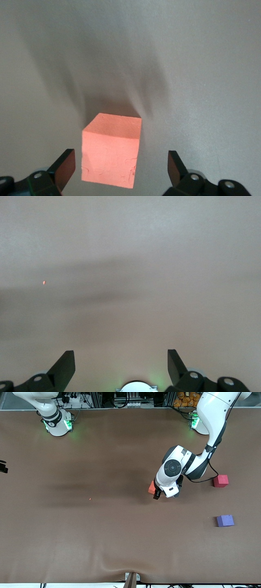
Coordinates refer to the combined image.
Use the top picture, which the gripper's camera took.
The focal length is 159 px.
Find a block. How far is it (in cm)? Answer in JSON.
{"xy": [110, 150], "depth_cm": 16.0}
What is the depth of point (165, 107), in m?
0.206
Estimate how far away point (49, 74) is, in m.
0.211
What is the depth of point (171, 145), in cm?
21.7
